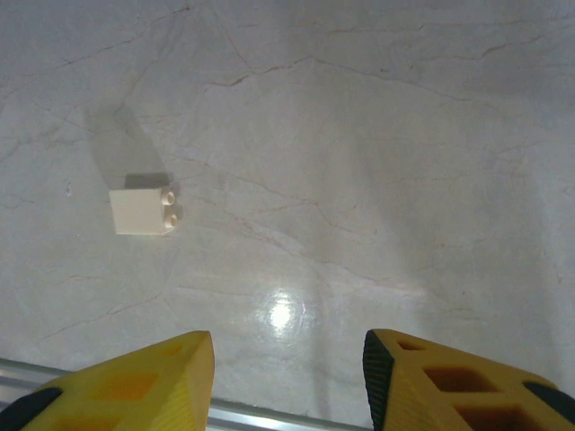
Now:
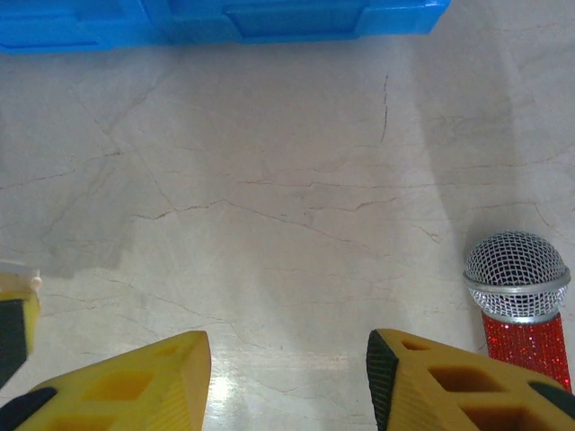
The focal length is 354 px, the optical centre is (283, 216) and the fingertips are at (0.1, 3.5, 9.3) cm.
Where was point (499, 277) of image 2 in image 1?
out of view
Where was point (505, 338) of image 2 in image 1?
out of view
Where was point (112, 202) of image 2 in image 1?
[183, 68]
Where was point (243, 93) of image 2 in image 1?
out of view
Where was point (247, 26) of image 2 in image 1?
out of view
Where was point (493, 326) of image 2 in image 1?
out of view
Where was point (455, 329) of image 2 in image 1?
out of view
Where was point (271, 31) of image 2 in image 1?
out of view
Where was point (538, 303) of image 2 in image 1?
out of view
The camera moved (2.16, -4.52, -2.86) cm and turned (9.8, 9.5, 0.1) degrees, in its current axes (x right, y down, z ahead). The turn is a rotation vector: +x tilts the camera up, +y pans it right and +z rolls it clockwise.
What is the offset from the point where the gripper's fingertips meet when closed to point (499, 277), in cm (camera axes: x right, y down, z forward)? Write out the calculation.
Match in image 1: out of view, so can't triangulate
Estimated depth ≈ 18.8 cm
Right of the camera = (x - centre x) * depth / focal length = (499 - 283) * 18.8 / 354 = 11.5 cm
Down from the camera = (y - centre y) * depth / focal length = (277 - 216) * 18.8 / 354 = 3.2 cm
From the fingertips = (right, down, depth) - fingertips = (11.5, 3.2, 18.8) - (0.1, 3.5, 9.3) = (11.4, -0.3, 9.5) cm
Between the fingers? no
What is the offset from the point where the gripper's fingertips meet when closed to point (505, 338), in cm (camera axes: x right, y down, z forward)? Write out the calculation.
Match in image 1: out of view, so can't triangulate
Estimated depth ≈ 19.7 cm
Right of the camera = (x - centre x) * depth / focal length = (505 - 283) * 19.7 / 354 = 12.4 cm
Down from the camera = (y - centre y) * depth / focal length = (338 - 216) * 19.7 / 354 = 6.8 cm
From the fingertips = (right, down, depth) - fingertips = (12.4, 6.8, 19.7) - (0.1, 3.5, 9.3) = (12.3, 3.3, 10.4) cm
Between the fingers? no
